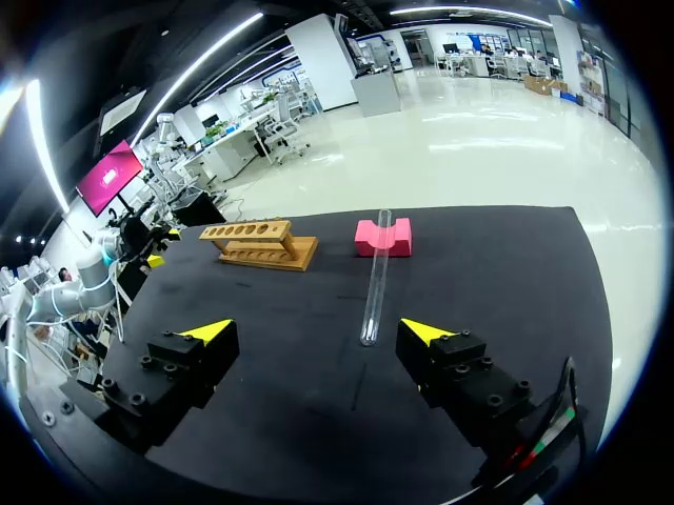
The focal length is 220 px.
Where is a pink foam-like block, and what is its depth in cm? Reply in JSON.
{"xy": [398, 246], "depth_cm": 30.1}
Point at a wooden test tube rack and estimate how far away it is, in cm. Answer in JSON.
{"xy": [291, 249], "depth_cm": 36.2}
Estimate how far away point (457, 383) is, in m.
0.051
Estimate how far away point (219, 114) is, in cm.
530.5
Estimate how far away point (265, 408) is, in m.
0.223
